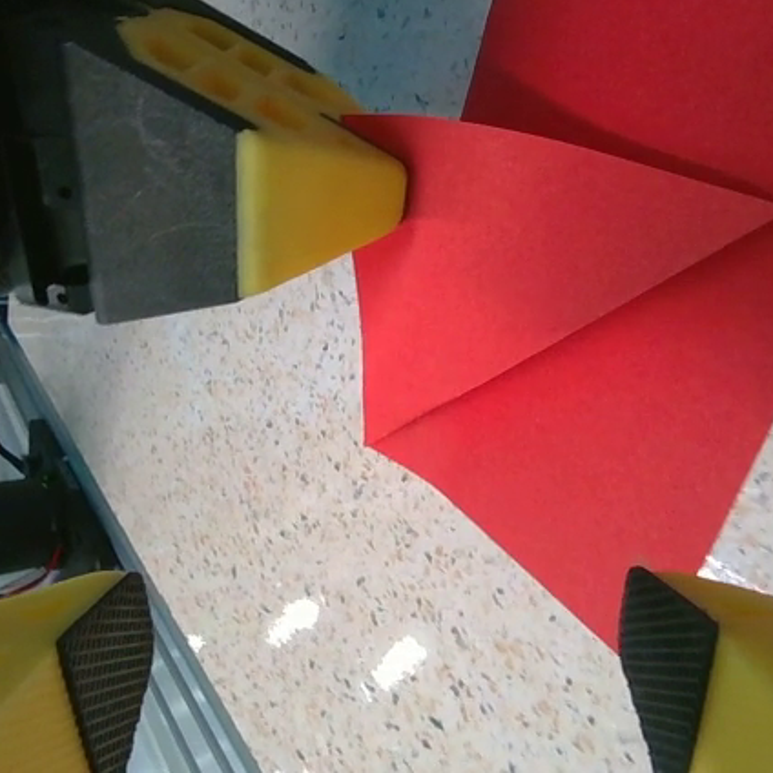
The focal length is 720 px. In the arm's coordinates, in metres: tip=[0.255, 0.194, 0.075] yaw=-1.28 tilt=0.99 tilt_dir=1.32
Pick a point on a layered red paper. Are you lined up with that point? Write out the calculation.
Layered red paper: pixel (602, 288)
Going straight down, the gripper lands at: (676, 520)
Error right in the image ≈ -0.007 m
Error up in the image ≈ 0.044 m
Image right, in the arm's axes = (cos(yaw), sin(yaw)) = (cos(-1.28), sin(-1.28)) = (0.287, -0.958)
Image up, in the arm's axes = (-sin(yaw), cos(yaw)) = (0.958, 0.287)
Move = error right × image right + error up × image up = -0.007 × (0.287, -0.958) + 0.044 × (0.958, 0.287) = (0.040, 0.019) m
New position = tip + move = (0.255, 0.194) + (0.040, 0.019) = (0.295, 0.213) m
Distance to move = √(0.040² + 0.019²) = 0.044 m
Lined up (within 0.02 m)? 0.044 ≥ 0.02, so no
